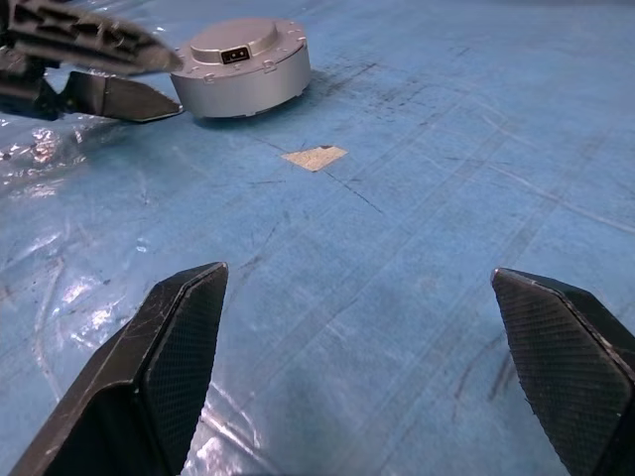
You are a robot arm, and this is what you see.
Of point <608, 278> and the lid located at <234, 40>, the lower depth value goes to point <608, 278>.
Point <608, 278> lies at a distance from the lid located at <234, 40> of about 22.0 cm.
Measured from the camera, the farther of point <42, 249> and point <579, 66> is point <579, 66>.
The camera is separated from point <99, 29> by 20.3 cm.
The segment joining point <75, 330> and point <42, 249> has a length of 6.4 cm.
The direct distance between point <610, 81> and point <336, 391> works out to 23.7 cm.
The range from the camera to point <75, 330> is 15.1 cm.
